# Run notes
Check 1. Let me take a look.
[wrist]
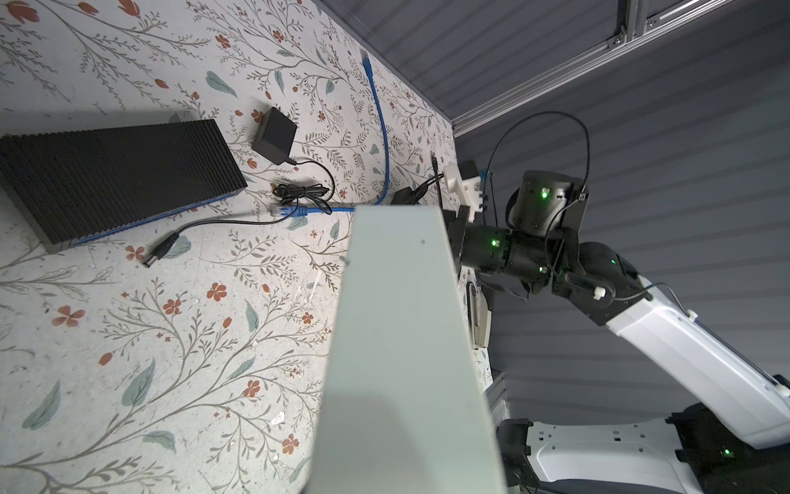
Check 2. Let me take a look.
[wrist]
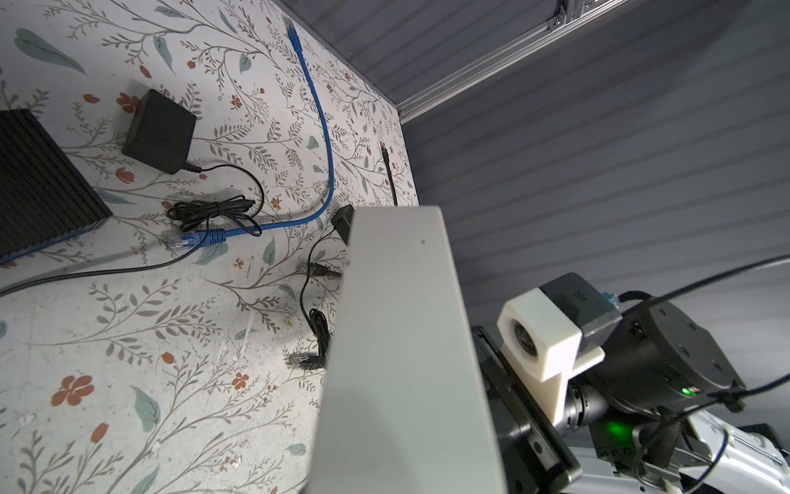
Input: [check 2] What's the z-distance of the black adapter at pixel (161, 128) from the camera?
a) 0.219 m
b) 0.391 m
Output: a
